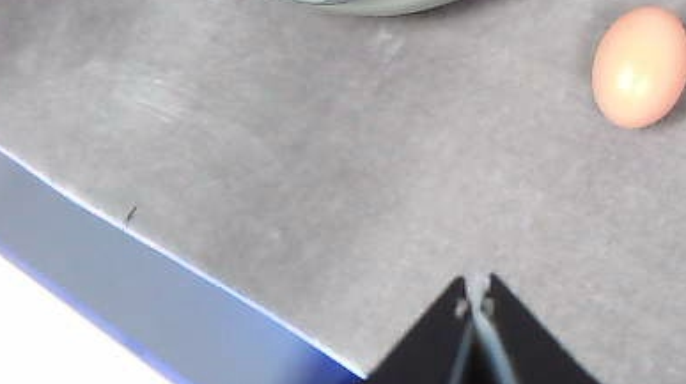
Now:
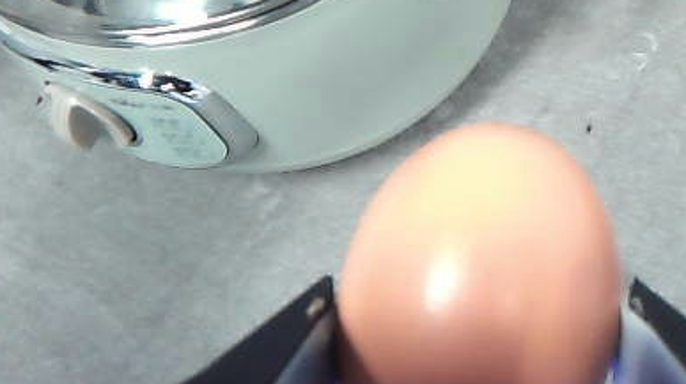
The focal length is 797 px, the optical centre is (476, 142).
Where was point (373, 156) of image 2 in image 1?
[485, 2]
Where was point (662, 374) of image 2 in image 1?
on the gripper
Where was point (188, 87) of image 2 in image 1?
out of view
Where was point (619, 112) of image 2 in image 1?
out of view
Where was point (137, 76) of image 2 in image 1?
out of view
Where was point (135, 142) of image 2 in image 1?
out of view
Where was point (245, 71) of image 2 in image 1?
out of view
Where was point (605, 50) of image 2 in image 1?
out of view
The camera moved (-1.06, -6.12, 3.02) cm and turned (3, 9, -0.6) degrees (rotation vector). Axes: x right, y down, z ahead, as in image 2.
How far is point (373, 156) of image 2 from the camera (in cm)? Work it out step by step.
Same point in image 1: (485, 2)
Lens distortion: small
Without the rotation = (485, 2) rotated by (-3, -9, 0.6) degrees = (361, 43)
Disparity in y = 43 - 156 = -113 px
Pixels from centre = 43 - 142 = -99 px
Depth = (focal length * move down - pixels from centre * move ahead) / disparity = (797 * (-6.12) - (-99) * 3.02) / (-113) = (-4877.64 - (-298.98)) / (-113) = -4578.66 / (-113) = 40.5 cm
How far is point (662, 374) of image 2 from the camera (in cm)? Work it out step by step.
Same point in image 1: it moves with the camera, so can't triangulate
Depth: about 10.2 cm
